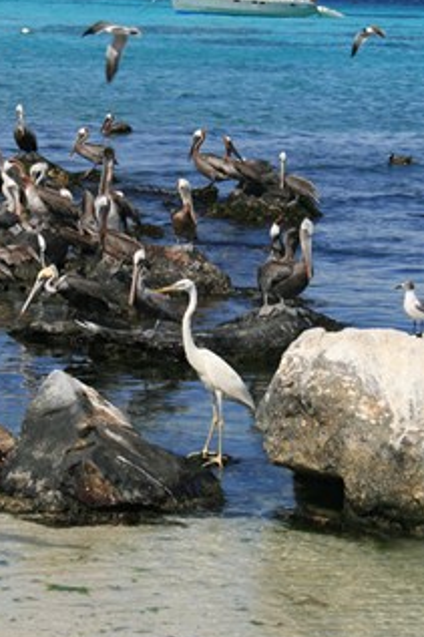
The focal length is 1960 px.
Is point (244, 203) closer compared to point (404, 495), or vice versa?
point (404, 495)

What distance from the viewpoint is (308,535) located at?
47.4 ft

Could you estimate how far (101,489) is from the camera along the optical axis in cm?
1438

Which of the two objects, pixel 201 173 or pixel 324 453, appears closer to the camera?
pixel 324 453

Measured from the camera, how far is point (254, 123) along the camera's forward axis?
50599mm

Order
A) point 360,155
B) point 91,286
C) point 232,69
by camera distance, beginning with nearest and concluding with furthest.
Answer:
point 91,286
point 360,155
point 232,69

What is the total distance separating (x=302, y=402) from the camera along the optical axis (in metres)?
15.1

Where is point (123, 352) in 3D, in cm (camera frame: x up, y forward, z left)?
(-35, 1993, 90)

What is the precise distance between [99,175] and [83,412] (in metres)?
18.1

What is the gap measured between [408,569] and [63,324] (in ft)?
24.9

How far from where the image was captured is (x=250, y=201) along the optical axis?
3083cm

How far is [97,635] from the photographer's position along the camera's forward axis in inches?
474

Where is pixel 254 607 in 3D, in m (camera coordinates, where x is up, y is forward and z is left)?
(-1.86, 12.75, -0.27)

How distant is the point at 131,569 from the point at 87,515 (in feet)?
3.79

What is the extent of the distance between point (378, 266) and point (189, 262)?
4276mm

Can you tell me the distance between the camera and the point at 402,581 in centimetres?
1350

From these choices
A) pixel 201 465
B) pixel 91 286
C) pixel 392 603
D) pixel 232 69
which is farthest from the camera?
pixel 232 69

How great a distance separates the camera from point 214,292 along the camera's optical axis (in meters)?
23.7

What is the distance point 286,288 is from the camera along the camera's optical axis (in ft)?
72.5

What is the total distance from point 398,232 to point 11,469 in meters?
16.9

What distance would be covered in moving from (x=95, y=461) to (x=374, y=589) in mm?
2421

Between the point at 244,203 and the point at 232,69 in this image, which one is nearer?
the point at 244,203

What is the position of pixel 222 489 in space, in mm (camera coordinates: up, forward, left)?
(-1331, 15395, -78)
